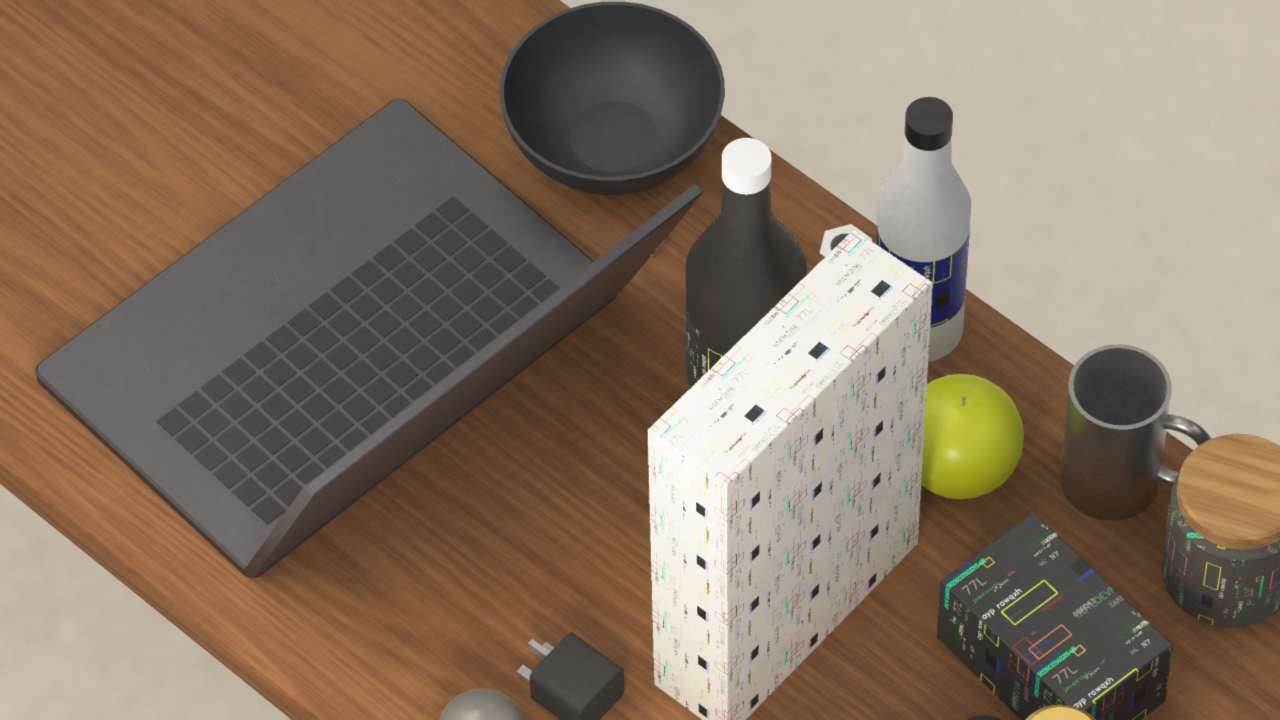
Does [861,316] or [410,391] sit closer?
[861,316]

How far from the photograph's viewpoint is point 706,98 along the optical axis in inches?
133.56

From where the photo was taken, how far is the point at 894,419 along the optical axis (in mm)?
3061

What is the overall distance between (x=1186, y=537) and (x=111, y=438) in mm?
705

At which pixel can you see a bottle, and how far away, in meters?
(930, 218), 3.179 meters

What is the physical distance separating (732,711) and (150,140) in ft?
2.02

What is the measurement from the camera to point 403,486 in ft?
10.68

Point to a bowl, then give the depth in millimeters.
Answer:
(612, 96), 3426 millimeters

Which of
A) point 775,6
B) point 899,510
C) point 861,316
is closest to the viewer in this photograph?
point 861,316

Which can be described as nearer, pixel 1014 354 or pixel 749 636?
pixel 749 636

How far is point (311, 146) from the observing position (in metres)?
3.41

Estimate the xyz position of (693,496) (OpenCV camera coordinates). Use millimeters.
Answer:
(32, 80, 2942)

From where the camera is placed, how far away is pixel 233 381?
3.29 meters

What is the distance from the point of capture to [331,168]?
11.109 ft

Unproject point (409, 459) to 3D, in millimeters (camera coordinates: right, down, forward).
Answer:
(-151, 65, 3263)

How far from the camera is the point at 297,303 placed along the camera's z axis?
332.3 centimetres

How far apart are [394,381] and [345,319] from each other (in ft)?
0.20

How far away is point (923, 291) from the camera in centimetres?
297.8

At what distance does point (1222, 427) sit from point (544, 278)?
41.63 inches
